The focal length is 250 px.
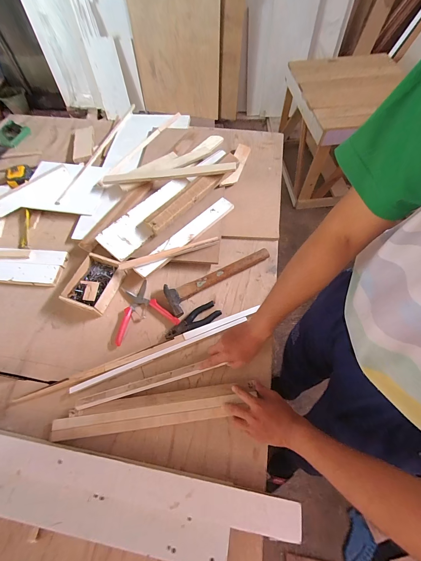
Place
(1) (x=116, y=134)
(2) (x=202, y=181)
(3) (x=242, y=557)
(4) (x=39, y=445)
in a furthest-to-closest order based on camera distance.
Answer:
(1) (x=116, y=134)
(2) (x=202, y=181)
(4) (x=39, y=445)
(3) (x=242, y=557)

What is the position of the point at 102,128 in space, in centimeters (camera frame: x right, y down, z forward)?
(-45.0, -63.5, 103.0)

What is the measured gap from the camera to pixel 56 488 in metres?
0.447

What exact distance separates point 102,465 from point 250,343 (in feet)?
1.171

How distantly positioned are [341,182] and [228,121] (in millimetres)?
1319

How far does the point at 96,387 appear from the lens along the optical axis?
555mm

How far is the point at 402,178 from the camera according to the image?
0.847ft

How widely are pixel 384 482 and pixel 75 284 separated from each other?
0.701 metres

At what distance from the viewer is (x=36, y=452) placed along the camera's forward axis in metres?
0.468

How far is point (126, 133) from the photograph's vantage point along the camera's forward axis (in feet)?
3.252

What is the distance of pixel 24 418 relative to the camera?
52.6 centimetres

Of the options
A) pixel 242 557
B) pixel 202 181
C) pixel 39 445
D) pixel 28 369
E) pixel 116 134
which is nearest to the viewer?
pixel 242 557

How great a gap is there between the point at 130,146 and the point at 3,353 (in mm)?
848

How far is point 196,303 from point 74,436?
14.96 inches

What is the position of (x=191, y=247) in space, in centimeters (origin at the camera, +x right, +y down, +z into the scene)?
(-5.2, -8.9, 66.7)

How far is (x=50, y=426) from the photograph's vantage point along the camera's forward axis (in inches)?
20.32

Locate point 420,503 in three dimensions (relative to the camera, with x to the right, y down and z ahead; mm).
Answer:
(225, 238, 263)

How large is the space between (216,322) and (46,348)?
0.420 meters

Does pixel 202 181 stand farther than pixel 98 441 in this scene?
Yes

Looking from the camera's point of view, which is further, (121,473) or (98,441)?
(98,441)

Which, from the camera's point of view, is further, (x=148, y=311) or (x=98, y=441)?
(x=148, y=311)

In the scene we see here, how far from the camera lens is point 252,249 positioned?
704 mm

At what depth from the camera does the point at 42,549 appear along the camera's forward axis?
0.436 metres
